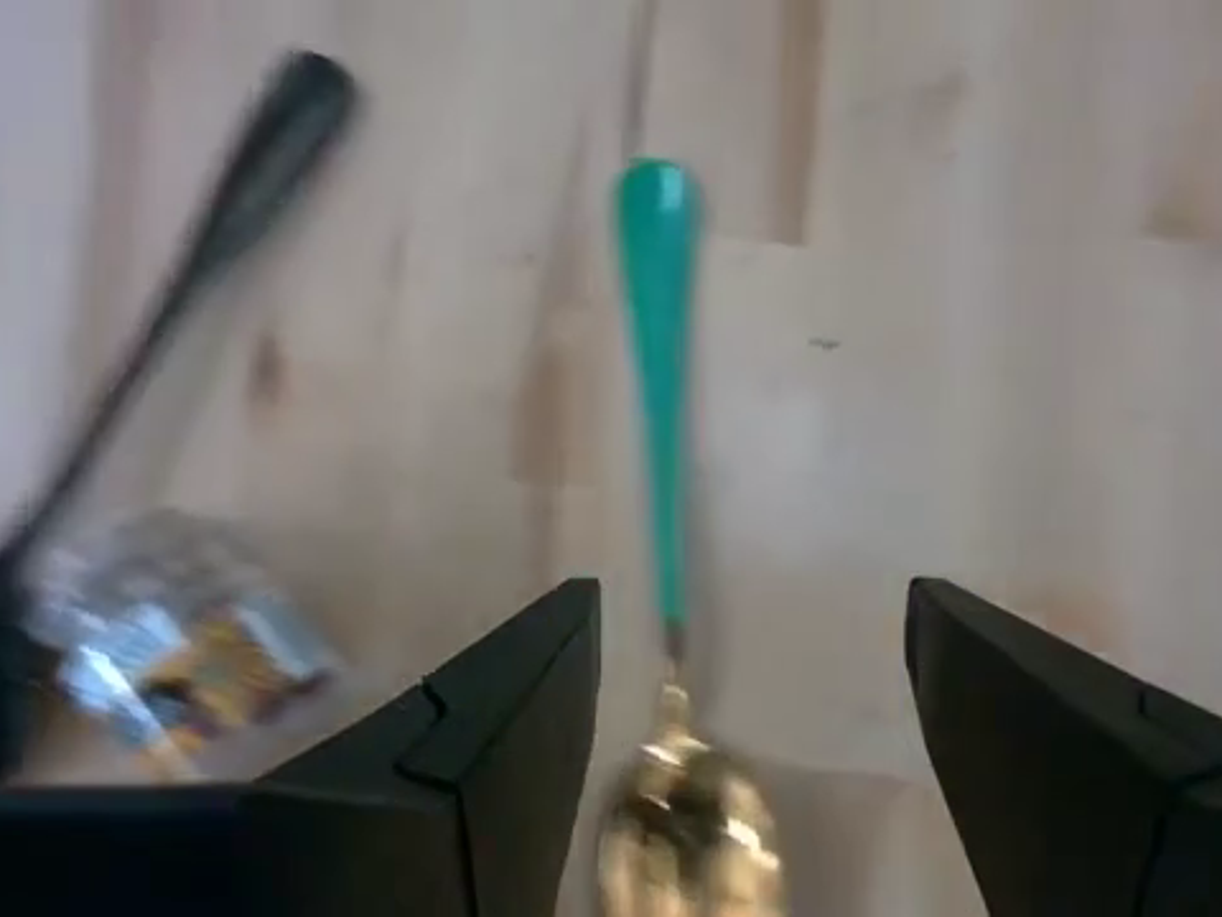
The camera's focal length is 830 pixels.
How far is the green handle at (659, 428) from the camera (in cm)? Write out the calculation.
Physical span ~ 11.0 cm
Opposite edges: (659, 161), (659, 615)
Span in pixels = 615 - 161 = 454 px
Depth = focal length * physical span / span in pixels = 830 * 11.0 / 454 = 20.1 cm
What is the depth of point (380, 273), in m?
0.20
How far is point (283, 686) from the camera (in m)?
0.16
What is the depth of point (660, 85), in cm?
20.5
